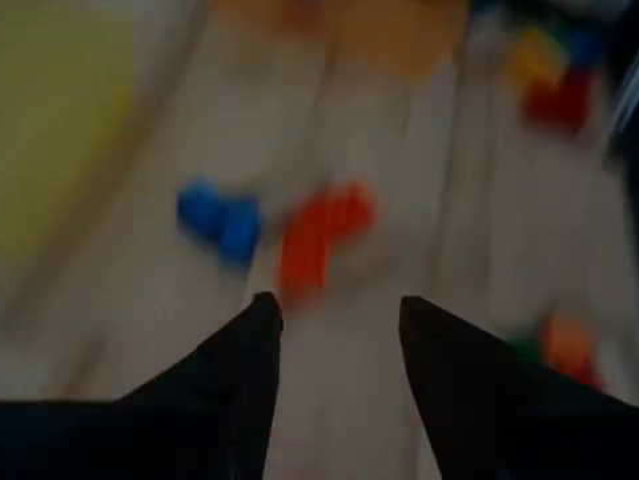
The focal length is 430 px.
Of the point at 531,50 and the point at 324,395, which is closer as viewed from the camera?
the point at 324,395

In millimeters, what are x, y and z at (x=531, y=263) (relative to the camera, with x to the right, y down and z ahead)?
(184, 20, 379)

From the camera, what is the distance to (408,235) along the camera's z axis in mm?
359

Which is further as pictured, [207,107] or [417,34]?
[417,34]

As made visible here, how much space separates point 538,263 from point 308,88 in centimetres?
26.2

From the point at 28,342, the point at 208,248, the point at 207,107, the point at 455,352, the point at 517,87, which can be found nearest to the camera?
the point at 455,352

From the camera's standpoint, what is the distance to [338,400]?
0.927ft

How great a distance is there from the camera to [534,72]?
482 millimetres

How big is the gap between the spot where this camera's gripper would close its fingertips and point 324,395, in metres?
0.191

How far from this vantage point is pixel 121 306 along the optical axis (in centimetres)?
27.5

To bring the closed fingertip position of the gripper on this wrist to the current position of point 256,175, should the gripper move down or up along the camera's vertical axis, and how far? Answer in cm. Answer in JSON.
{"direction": "up", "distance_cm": 7.2}

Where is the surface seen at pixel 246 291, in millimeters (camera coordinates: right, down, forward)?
(-49, 34, 288)

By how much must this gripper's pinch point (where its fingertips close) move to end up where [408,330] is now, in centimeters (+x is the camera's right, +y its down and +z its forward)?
(1.4, 0.1, -0.8)

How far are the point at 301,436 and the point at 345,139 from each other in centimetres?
24.9

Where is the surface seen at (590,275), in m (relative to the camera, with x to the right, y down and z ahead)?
(0.242, 0.032, 0.389)

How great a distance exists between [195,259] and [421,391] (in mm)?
237

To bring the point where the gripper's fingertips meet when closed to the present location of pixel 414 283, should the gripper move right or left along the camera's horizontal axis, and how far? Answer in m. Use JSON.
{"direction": "right", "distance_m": 0.067}

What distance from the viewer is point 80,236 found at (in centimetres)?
29.0

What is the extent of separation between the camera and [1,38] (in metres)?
0.349

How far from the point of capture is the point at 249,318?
0.090 metres

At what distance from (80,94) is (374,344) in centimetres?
30.5

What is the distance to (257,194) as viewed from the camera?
1.098 feet

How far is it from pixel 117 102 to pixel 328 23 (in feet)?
0.698

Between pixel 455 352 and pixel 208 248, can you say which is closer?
pixel 455 352

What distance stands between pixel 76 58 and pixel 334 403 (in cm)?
34.9

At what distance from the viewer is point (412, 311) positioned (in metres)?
0.099

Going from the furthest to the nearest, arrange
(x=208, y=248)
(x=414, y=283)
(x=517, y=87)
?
1. (x=517, y=87)
2. (x=414, y=283)
3. (x=208, y=248)
